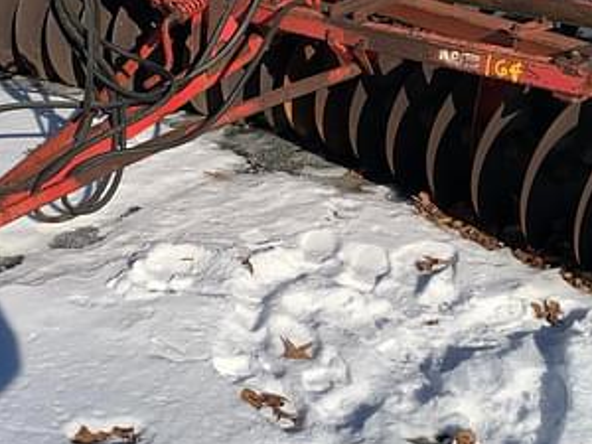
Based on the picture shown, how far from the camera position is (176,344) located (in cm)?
312

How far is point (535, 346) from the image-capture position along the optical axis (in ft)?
10.3

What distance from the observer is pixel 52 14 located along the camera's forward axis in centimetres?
498

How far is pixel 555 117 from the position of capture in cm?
376

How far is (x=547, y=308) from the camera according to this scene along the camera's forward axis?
3348 mm

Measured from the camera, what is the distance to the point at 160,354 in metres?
3.07

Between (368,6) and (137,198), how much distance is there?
3.87 feet

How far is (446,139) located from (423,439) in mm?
1488

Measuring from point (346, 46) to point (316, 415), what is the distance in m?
1.42

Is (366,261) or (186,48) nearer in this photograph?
(366,261)

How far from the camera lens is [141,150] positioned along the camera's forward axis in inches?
140

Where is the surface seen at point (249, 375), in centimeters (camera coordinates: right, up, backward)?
(-14, -45, -302)

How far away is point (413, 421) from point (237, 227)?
1230 millimetres

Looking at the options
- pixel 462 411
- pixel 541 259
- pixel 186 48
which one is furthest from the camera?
pixel 186 48

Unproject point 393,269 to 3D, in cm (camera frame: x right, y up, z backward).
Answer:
(34, -16, -359)

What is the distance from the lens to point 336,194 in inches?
162

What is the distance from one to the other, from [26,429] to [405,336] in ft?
3.88

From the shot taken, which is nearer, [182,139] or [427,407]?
[427,407]

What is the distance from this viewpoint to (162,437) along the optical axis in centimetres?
273

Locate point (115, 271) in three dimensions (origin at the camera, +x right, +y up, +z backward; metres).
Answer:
(-0.63, -0.17, -3.51)

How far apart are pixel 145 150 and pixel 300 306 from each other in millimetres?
788

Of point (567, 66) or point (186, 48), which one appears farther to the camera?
point (186, 48)

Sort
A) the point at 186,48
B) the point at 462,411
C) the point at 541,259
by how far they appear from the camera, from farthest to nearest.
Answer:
the point at 186,48
the point at 541,259
the point at 462,411
